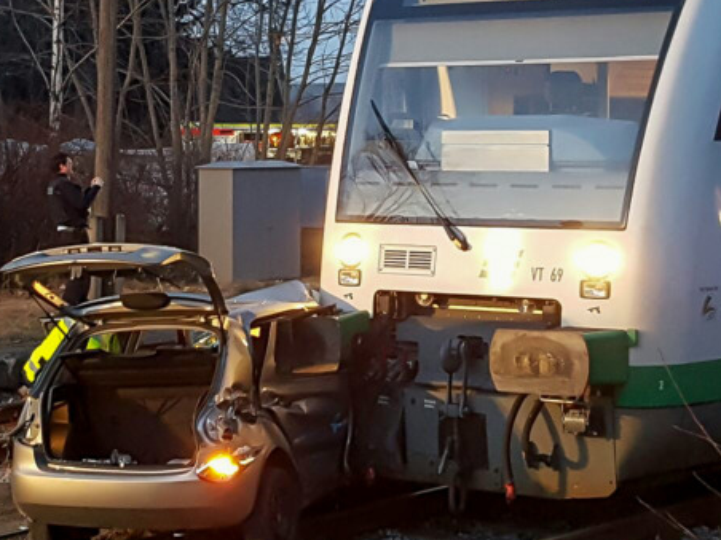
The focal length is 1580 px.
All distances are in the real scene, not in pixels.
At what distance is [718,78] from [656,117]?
450mm

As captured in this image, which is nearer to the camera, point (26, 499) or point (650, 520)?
point (26, 499)

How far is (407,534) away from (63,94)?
1996cm

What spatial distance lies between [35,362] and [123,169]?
15592 millimetres

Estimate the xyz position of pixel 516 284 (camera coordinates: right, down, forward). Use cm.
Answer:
(87, 8, 888)

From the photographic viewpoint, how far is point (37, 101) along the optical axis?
3302 cm

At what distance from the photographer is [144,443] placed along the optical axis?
28.7 feet

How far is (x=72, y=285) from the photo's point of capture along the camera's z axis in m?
16.4

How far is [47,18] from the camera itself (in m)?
27.8

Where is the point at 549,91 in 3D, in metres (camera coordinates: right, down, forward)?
(1.08, -1.02, 9.09)

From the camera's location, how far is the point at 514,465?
8.77 m

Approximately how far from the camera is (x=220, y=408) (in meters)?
7.96

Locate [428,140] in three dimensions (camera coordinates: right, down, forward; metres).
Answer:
(0.40, -0.77, 9.41)

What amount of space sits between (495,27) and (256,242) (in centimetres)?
1184

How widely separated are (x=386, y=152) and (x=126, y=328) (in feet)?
6.42

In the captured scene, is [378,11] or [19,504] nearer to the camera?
[19,504]

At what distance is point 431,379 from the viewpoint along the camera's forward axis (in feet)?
29.4

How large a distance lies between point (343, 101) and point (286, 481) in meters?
2.63

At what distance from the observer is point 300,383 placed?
8.71 meters

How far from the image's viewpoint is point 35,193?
2344 centimetres

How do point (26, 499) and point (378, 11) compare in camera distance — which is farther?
point (378, 11)
